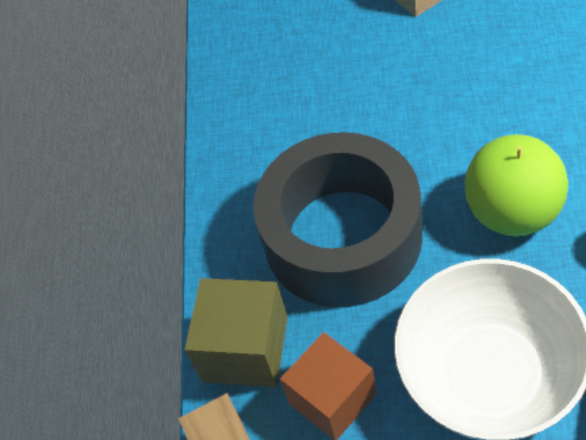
the spot at column 87, row 305 camera range:
1.537 meters
the spot at column 344, row 344 depth from viewpoint:
0.633 meters
range to the spot at column 410, row 202:
0.628 meters
